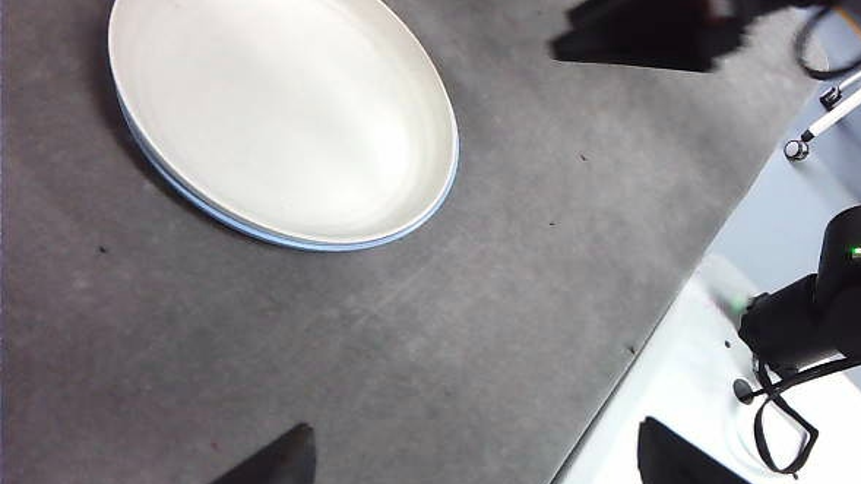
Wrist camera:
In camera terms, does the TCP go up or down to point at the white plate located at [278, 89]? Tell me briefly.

Up.

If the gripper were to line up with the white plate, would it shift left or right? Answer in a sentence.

I'd say left.

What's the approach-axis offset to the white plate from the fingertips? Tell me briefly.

32.1 cm in the pointing direction.

